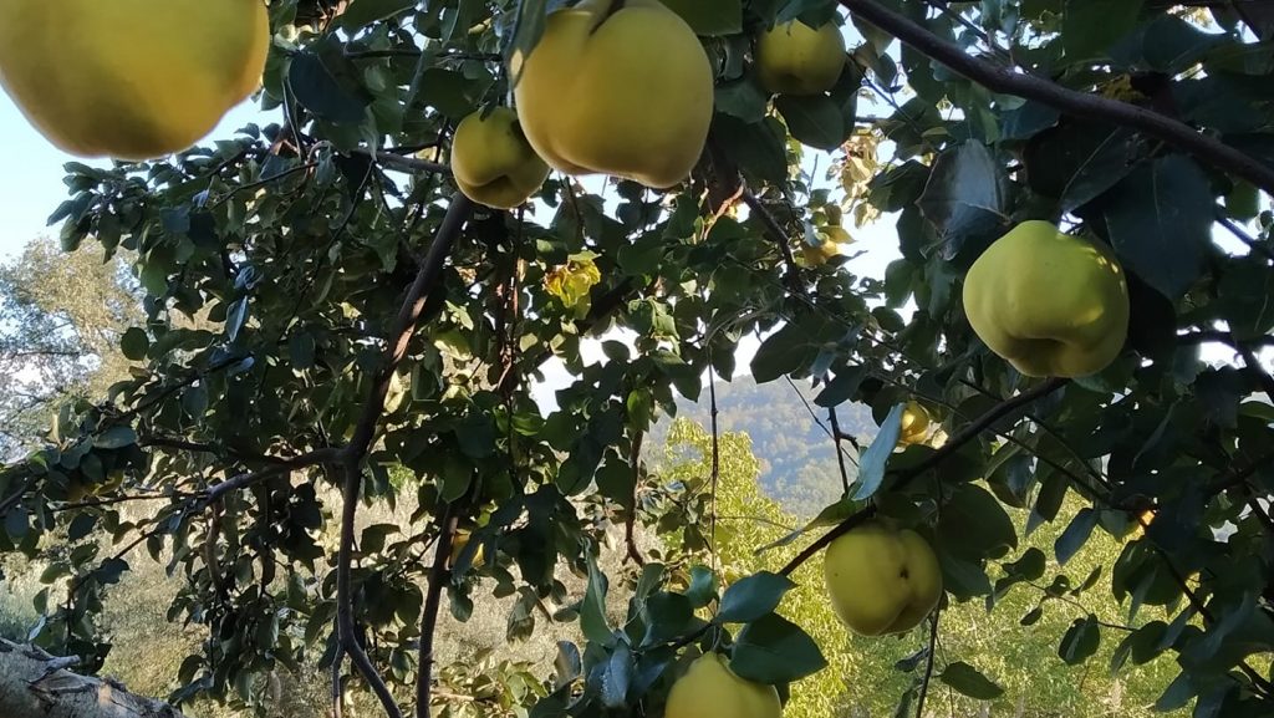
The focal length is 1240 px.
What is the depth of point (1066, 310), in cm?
61.8
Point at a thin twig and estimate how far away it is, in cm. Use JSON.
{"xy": [932, 463], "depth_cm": 76.7}
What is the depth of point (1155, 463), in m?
0.859
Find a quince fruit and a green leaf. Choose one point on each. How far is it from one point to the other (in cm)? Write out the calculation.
Quince fruit: pixel (1049, 301), depth ≈ 62.0 cm
Green leaf: pixel (1163, 223), depth ≈ 60.2 cm
Difference across the image ≈ 6.2 cm
Depth difference = 62.0 - 60.2 = 1.8 cm
Distance = √(difference across the image² + depth difference²) = √(6.2² + 1.8²) = 6.5 cm
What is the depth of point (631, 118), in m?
0.472
